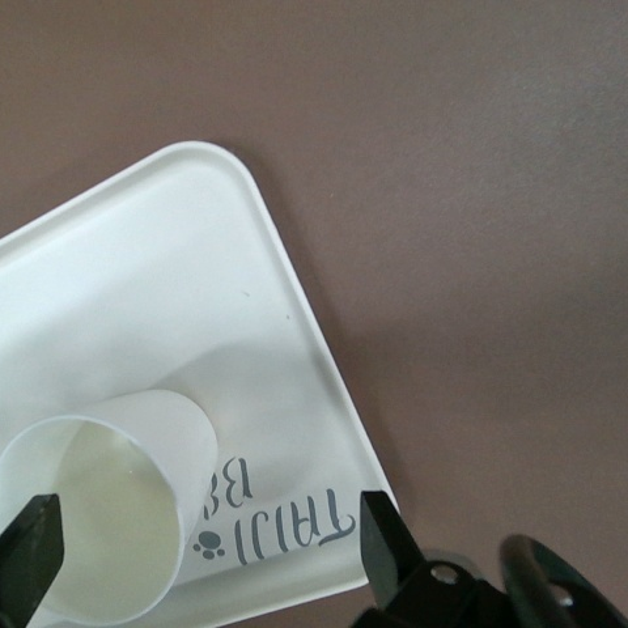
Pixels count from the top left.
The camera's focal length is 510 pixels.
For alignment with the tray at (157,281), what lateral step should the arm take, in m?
0.031 m left, roughly.
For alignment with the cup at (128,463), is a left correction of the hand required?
Yep
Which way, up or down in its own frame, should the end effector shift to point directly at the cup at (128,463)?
The gripper should go down.
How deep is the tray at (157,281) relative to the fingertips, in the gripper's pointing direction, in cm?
9.4 cm in the pointing direction.
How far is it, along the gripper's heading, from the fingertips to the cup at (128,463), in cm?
About 8.5 cm, forward only.
